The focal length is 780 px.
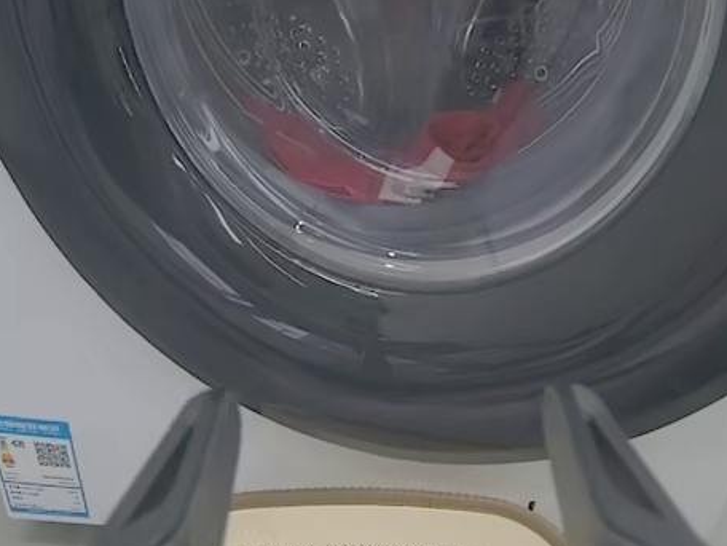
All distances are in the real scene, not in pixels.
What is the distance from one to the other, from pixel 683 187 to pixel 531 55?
0.399 feet

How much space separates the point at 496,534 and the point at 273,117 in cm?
29.7

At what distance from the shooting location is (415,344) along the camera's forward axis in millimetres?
446

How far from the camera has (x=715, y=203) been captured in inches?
15.75

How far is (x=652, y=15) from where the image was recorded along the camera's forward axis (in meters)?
0.407

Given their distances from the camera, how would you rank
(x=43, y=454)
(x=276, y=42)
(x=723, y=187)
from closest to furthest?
1. (x=723, y=187)
2. (x=276, y=42)
3. (x=43, y=454)

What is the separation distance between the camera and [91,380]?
20.76 inches

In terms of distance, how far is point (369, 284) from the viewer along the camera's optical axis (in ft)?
1.455

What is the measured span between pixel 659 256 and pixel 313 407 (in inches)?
7.91

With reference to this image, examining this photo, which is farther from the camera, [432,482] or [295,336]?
[432,482]

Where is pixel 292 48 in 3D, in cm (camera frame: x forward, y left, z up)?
(48.5, 4.4, 13.7)

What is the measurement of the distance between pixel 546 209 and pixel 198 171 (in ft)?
0.649

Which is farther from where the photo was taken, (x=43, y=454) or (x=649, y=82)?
(x=43, y=454)

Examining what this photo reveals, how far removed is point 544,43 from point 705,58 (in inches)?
3.66

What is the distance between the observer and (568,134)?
45.0 cm

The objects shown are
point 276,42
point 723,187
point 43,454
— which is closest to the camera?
point 723,187

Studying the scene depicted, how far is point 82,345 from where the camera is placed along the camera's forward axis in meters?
0.512

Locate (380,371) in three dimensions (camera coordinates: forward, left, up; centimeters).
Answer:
(43.3, -0.9, -5.5)

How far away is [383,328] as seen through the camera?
44.6cm

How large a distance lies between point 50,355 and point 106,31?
221mm

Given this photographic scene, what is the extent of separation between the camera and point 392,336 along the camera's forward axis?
0.447 meters

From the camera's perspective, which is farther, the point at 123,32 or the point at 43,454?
the point at 43,454

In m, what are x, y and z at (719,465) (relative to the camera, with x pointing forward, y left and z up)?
(0.541, -0.247, -0.135)
